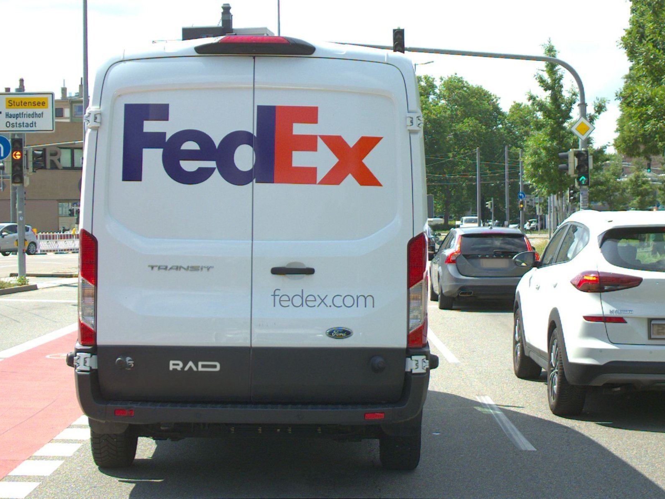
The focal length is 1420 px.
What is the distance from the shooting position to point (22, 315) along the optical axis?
21788 mm

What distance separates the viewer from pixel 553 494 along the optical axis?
320 inches

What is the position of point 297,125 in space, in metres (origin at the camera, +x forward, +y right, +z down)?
(7.67, -0.19, -0.66)

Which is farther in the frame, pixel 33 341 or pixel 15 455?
pixel 33 341

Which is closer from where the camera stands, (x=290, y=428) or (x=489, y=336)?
(x=290, y=428)

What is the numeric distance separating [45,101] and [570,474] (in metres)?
26.8

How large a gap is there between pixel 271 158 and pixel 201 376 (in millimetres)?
1225

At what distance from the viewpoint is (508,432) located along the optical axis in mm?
10478

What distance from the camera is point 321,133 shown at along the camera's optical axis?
7.62m

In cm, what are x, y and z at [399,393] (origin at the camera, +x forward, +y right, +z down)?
(758, 36, 76)

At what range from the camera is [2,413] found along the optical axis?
442 inches

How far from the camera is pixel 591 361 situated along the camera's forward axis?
10.7 m

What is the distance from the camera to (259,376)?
7.59 meters

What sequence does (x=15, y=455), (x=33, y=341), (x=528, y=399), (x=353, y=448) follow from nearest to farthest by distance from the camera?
1. (x=353, y=448)
2. (x=15, y=455)
3. (x=528, y=399)
4. (x=33, y=341)

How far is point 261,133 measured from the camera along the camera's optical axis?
7617 mm

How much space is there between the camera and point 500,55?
32659 mm

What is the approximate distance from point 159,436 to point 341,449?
1.35m

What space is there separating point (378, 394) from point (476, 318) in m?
15.0

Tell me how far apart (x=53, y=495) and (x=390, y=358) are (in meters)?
2.02

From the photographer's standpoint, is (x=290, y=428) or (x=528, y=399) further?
(x=528, y=399)

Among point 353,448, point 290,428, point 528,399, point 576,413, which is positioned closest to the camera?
point 290,428

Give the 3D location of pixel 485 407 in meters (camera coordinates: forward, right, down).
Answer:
(11.82, 1.27, 1.30)

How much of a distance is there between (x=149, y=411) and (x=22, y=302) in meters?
18.0
